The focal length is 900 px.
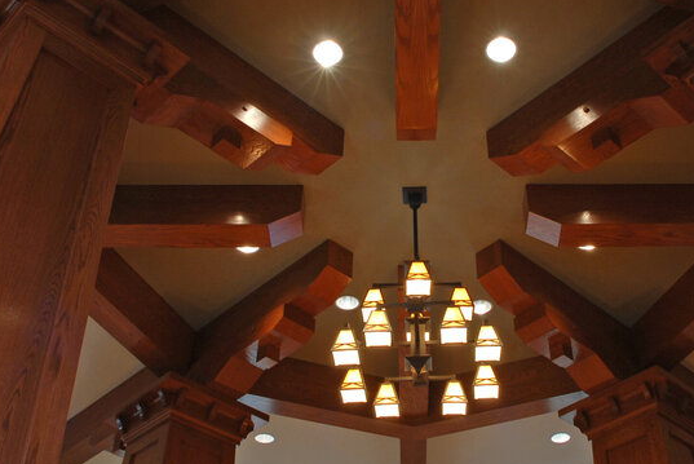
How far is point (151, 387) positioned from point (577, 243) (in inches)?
126

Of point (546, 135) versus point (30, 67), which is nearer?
point (30, 67)

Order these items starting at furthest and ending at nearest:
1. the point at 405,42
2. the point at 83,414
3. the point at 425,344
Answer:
1. the point at 83,414
2. the point at 425,344
3. the point at 405,42

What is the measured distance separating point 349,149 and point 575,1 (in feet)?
5.54

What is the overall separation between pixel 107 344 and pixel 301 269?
160cm

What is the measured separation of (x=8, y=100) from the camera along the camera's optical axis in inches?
139

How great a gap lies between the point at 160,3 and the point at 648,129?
255 centimetres

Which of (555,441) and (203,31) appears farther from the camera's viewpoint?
(555,441)

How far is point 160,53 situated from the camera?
4.14 m

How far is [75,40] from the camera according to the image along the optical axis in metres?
3.87

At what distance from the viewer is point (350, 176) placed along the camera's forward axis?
230 inches

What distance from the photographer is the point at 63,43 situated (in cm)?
387

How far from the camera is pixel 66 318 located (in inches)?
132

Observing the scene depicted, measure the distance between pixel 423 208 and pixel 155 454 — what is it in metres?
2.49

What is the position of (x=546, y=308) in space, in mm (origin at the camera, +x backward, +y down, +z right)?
(-6293, 533, 1409)

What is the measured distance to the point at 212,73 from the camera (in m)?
4.83

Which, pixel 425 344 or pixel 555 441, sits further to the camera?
pixel 555 441

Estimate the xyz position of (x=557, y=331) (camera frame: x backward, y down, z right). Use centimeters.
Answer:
(-632, 70, 150)

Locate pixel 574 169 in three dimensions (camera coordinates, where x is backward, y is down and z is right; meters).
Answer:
(-4.93, -0.35, 1.27)

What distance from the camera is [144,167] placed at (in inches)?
223

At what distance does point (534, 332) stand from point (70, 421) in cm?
392

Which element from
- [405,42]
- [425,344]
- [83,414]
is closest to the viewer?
[405,42]

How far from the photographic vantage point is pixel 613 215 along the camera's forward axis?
5.42 meters
